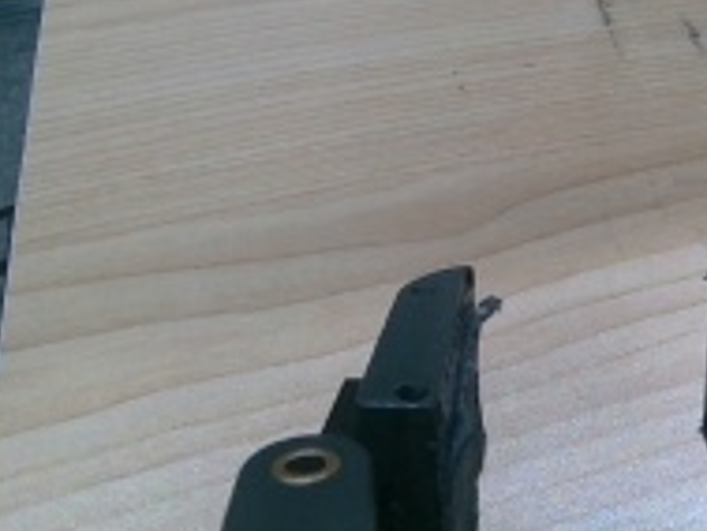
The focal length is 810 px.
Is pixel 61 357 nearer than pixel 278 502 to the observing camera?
No

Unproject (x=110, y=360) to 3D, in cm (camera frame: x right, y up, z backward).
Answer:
(-4.8, -2.0, -17.7)

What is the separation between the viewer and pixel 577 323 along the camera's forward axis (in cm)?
16.2

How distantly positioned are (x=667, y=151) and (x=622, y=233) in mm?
28

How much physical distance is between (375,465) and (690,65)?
16.4cm

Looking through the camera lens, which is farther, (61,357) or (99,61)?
(99,61)

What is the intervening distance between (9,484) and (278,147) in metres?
0.093

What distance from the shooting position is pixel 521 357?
0.524 feet

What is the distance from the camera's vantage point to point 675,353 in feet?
0.504

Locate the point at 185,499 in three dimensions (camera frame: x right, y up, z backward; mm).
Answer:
(-30, -43, -155)

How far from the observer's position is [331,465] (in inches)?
2.91

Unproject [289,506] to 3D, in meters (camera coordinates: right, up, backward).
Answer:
(-0.005, -0.020, -0.069)

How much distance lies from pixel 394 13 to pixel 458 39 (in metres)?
0.022

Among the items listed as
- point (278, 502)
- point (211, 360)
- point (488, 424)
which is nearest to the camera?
point (278, 502)

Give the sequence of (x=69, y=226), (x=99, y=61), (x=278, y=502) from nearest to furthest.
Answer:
(x=278, y=502)
(x=69, y=226)
(x=99, y=61)

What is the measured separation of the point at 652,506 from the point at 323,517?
92mm

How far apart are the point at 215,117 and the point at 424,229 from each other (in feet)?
0.218

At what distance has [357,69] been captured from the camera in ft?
0.717

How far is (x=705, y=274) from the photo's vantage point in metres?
0.163

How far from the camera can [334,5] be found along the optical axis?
0.772ft

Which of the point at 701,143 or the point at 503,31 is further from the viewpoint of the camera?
the point at 503,31

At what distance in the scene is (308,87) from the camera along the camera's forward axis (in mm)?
217

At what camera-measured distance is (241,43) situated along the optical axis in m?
0.232
